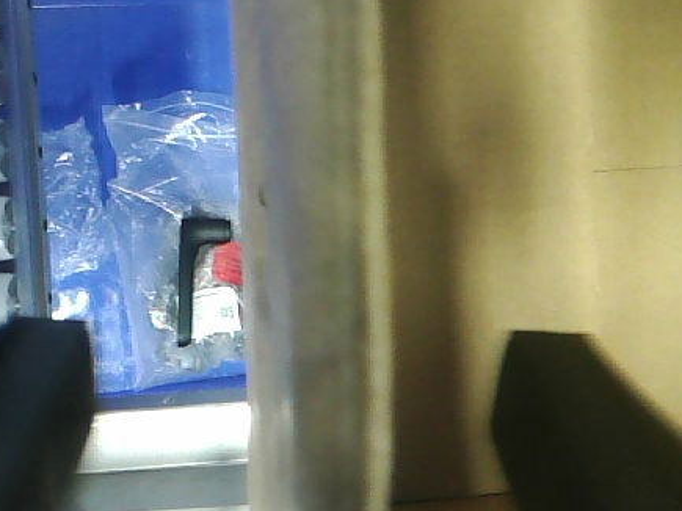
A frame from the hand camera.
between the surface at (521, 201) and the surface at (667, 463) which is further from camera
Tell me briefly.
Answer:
The surface at (521, 201), it's more distant.
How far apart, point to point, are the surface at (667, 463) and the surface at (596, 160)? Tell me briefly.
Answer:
Approximately 22.3 cm.
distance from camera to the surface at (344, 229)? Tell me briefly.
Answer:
Around 6.3 cm.
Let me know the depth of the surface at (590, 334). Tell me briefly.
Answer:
It's roughly 29.1 cm from the lens.
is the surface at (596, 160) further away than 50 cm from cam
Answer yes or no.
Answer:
no
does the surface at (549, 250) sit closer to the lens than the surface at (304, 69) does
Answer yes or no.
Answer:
no
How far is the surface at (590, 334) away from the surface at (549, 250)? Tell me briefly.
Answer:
Looks like 3.4 cm.
